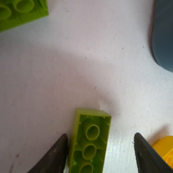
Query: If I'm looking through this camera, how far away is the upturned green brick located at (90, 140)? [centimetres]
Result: It's about 9.1 centimeters away.
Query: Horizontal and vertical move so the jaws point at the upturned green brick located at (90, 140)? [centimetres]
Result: You'd go 0.8 centimeters left and 0.3 centimeters up.
